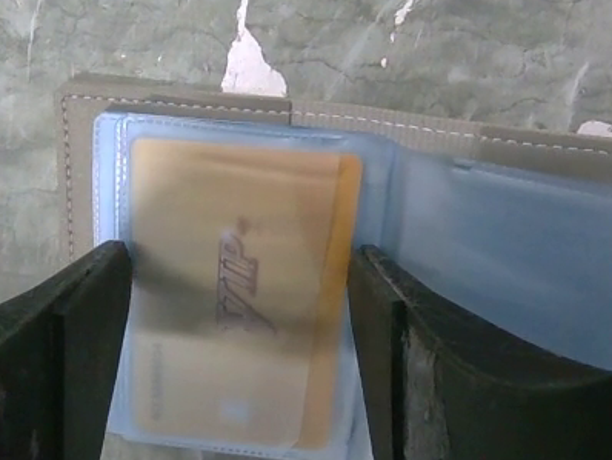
(1) closest to cam between the spot at (x=183, y=51) and the spot at (x=80, y=385)?
Solution: the spot at (x=80, y=385)
(2) From the camera, how far is the spot at (x=414, y=348)? Roughly is fine.
Solution: 9cm
(3) Tell me how far into the scene the spot at (x=359, y=123) sits, measured from the camera. Roughly is fine.
Solution: 14cm
(4) what depth is the spot at (x=196, y=446) at
Roughly is fine.
Solution: 18cm
(5) Measure the spot at (x=414, y=348) to the spot at (x=14, y=257), straight line. Roughly is fine.
Solution: 13cm
(6) Would the spot at (x=14, y=257) be more than 30cm from the camera in this shot?
Solution: no
